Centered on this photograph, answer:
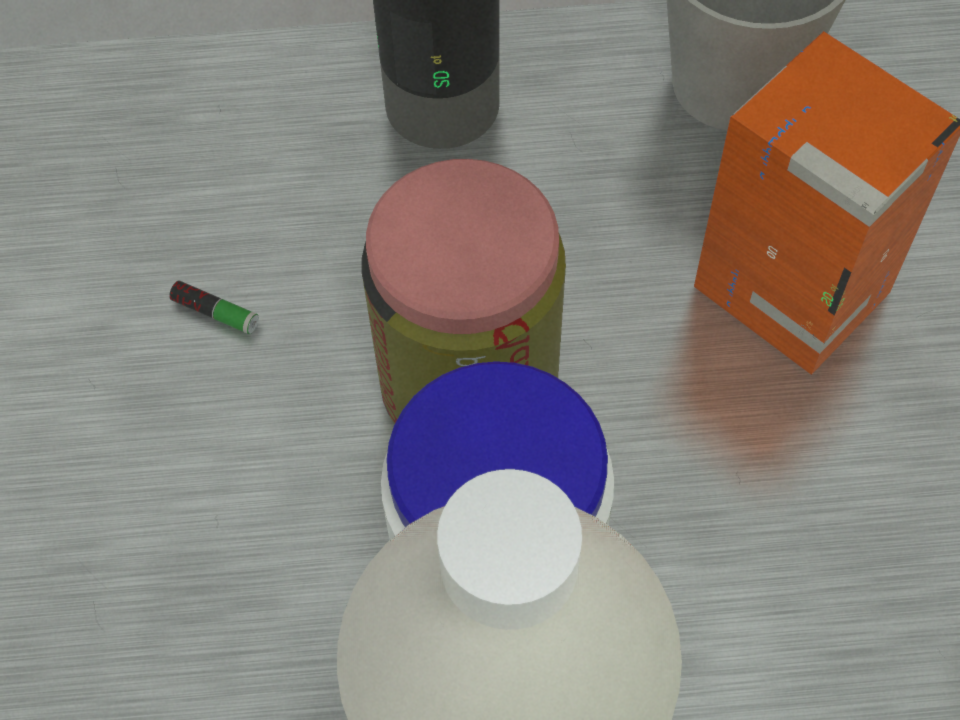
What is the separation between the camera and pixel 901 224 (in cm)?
60.4

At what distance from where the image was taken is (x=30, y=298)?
0.69 metres

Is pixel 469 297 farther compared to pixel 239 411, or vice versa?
pixel 239 411

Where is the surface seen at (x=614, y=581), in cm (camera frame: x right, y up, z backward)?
(3.2, -5.2, -33.7)

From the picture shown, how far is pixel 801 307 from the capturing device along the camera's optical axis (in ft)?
2.08

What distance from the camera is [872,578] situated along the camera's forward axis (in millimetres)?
617

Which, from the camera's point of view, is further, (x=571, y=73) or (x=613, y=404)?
(x=571, y=73)

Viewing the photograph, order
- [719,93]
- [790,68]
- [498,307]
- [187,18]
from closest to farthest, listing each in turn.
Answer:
1. [498,307]
2. [790,68]
3. [719,93]
4. [187,18]

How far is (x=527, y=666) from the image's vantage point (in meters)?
0.31

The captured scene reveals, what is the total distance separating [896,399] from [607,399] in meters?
0.13

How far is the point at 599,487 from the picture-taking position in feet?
1.55

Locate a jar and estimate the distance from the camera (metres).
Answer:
(461, 275), 0.548 metres

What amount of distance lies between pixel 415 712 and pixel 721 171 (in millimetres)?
340

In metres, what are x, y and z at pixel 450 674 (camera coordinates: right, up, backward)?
(-0.007, -0.071, -0.320)

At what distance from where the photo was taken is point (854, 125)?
0.57 m

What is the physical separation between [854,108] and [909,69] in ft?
0.66

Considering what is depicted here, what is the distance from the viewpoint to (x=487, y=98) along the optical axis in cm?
71.7

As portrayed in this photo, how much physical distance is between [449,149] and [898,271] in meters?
0.23
